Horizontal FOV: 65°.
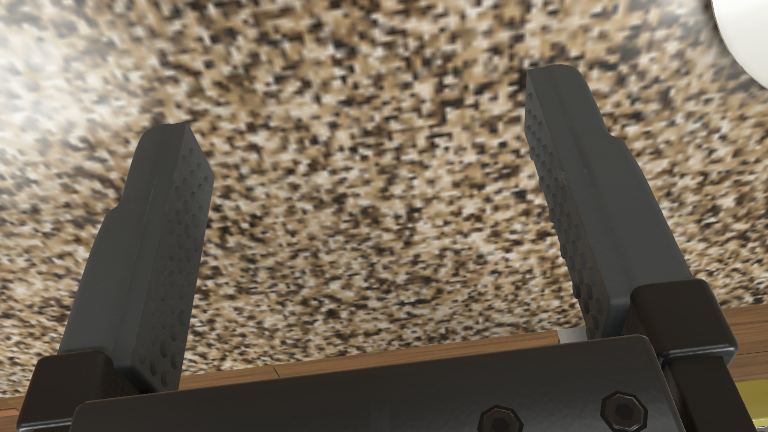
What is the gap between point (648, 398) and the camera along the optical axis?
6.4cm

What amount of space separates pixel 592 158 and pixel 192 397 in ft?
0.234

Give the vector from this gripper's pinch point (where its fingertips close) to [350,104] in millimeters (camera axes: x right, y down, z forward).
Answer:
(-12, -37, 179)

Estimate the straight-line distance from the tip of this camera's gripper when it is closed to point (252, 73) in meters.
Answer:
0.179

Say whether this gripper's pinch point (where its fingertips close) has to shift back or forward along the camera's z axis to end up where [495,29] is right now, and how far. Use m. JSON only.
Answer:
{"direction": "forward", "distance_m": 0.152}

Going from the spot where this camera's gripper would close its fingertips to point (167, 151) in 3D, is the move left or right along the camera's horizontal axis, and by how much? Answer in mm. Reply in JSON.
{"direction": "left", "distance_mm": 37}

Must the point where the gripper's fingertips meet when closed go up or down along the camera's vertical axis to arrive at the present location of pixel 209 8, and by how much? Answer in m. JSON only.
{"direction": "up", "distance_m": 0.071}

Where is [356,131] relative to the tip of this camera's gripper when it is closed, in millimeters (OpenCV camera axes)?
(-10, -26, 193)

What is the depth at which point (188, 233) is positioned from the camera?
116 millimetres

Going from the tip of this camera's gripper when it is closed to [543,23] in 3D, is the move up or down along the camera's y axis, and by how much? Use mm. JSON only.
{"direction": "up", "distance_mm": 69}

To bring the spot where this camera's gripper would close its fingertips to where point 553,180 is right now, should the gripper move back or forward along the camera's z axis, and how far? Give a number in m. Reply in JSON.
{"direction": "back", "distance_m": 0.022}

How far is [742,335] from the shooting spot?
2.491m

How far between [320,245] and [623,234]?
31.3cm

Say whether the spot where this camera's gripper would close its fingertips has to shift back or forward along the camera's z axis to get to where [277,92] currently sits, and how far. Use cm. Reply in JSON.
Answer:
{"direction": "forward", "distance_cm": 17.1}

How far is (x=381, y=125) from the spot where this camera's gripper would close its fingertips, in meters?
0.193

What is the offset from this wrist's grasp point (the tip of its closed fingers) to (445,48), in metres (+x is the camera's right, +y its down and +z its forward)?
(0.034, -0.060, 0.158)

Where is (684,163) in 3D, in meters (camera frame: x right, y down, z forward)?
(0.176, -0.031, 0.355)

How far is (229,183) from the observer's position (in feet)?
1.134

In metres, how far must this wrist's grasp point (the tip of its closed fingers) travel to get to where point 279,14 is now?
0.161

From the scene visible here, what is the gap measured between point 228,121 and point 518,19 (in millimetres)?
151
